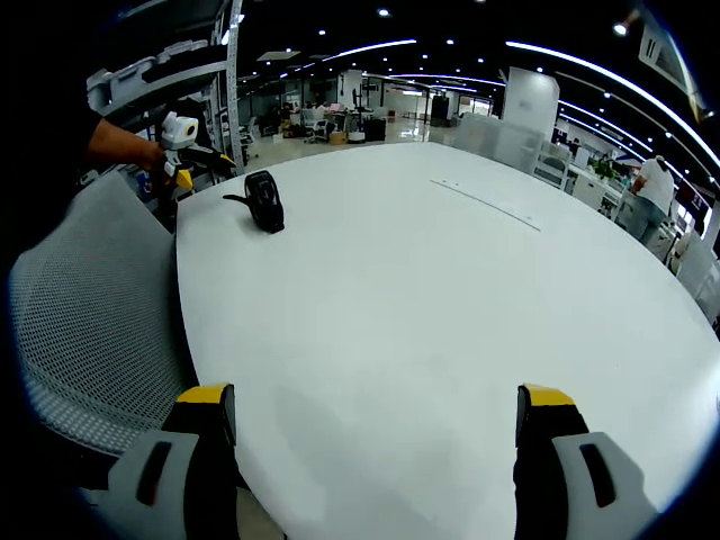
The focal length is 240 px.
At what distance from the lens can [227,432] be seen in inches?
2.69

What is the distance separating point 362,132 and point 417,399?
4826 mm

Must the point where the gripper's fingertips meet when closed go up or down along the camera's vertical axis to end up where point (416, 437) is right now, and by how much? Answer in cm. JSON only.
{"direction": "down", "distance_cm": 6.1}

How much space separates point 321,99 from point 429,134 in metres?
3.097

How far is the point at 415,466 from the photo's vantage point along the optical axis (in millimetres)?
133

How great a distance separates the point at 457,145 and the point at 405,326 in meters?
1.234

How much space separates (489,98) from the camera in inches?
175.16

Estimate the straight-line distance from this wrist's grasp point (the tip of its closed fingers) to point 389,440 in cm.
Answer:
6.7

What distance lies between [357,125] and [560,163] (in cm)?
369.3

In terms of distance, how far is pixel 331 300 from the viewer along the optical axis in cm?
25.6

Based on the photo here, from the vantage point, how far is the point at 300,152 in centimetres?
358.5

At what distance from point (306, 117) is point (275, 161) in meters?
1.906

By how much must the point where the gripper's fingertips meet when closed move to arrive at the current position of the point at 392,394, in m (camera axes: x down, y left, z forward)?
(0.034, -0.014, 0.054)

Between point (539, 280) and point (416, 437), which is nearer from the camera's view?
point (416, 437)

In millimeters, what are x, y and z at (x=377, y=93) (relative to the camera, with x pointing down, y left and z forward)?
(-4808, -201, 4900)

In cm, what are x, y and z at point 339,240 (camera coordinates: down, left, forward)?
(-5.5, 4.5, 34.6)

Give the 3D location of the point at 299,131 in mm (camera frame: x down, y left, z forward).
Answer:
(-3246, 1548, 4411)

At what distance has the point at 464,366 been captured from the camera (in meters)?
0.199

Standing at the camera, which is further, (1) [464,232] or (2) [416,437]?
(1) [464,232]

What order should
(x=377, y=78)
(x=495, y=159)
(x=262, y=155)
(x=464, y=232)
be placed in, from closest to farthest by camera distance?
1. (x=464, y=232)
2. (x=495, y=159)
3. (x=262, y=155)
4. (x=377, y=78)

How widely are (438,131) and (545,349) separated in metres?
5.914

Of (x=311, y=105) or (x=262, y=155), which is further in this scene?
(x=311, y=105)

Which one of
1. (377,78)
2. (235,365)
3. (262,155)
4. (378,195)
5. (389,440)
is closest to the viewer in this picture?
(389,440)

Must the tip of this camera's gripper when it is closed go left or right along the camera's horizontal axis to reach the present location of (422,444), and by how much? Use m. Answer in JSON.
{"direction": "right", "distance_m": 0.036}

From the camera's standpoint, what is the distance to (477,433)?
0.149m

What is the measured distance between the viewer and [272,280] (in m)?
0.276

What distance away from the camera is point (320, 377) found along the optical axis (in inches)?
7.42
